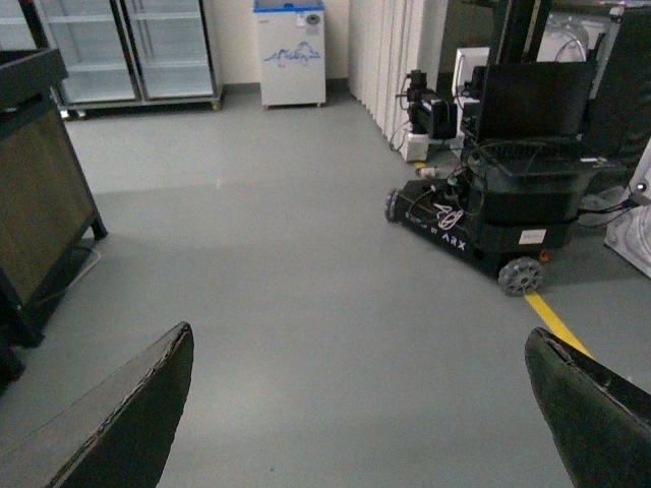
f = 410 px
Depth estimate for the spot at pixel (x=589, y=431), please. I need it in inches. 3.1 in.
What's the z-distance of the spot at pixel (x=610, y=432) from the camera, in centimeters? 7.4 cm.
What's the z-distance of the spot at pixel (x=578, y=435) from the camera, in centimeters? 8.2 cm.
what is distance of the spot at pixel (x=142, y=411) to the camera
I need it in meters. 0.076 m.
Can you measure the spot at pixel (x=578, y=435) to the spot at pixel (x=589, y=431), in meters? 0.004 m.
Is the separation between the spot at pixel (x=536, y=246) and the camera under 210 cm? Yes.
